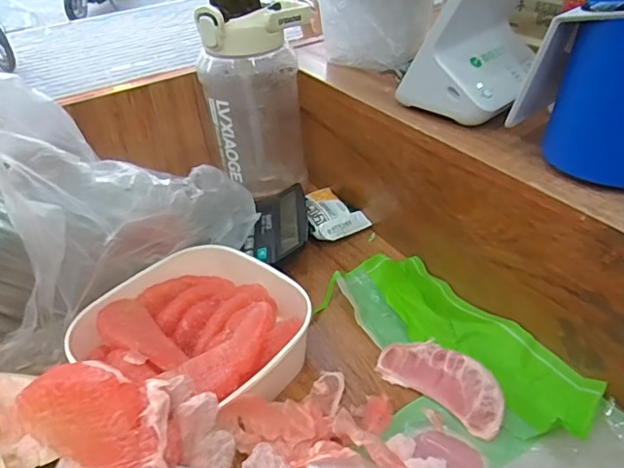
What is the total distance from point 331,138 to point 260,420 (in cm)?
33.2

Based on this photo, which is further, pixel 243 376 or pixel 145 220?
pixel 145 220

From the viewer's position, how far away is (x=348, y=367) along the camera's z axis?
1.424ft

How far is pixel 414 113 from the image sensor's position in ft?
1.526

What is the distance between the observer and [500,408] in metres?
0.372

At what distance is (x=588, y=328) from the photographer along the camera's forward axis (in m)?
0.368

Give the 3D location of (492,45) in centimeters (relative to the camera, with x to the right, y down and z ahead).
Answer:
(16.1, -16.7, 45.4)

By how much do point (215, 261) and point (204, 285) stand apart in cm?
2.6

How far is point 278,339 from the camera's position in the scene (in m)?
0.397

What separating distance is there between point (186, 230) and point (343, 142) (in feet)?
0.675

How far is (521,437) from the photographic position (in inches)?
14.55

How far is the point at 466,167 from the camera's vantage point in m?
0.411

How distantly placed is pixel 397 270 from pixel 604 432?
216 millimetres

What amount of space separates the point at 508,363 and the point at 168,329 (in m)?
0.280

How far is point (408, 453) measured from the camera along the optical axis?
36.4cm

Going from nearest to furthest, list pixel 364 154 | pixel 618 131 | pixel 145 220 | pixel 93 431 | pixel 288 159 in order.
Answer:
pixel 93 431, pixel 618 131, pixel 145 220, pixel 364 154, pixel 288 159

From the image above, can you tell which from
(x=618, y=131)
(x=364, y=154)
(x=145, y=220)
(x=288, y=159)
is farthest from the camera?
(x=288, y=159)

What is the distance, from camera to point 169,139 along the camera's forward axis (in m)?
0.626

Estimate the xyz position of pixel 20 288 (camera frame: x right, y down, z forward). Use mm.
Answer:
(-232, 43, 423)

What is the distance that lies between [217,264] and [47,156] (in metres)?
0.186

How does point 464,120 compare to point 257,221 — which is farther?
point 257,221

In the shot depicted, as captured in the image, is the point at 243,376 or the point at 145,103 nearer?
the point at 243,376

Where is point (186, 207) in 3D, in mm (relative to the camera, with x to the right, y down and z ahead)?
(-104, -22, 433)
